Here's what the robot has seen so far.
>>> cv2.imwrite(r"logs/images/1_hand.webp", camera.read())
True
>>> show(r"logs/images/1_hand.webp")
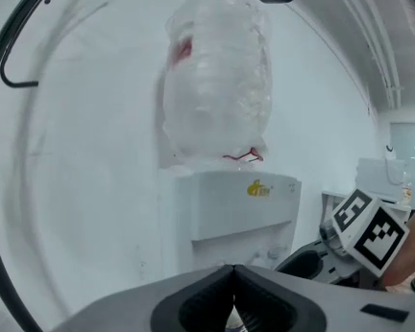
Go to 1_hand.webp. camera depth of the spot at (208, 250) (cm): 21.4
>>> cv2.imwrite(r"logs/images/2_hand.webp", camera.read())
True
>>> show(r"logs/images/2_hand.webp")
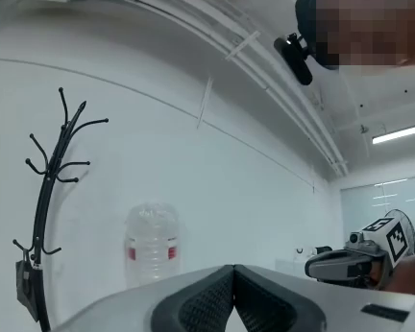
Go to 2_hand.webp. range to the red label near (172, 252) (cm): 61.0
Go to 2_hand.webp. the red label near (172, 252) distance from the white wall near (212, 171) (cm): 75.3
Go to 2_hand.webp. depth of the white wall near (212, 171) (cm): 123.5
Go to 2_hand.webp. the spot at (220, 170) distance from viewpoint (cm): 129.2
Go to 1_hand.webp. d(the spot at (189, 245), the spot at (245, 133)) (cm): 22.2
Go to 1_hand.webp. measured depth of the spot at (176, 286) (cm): 6.5
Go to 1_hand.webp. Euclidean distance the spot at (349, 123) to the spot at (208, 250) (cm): 183.4
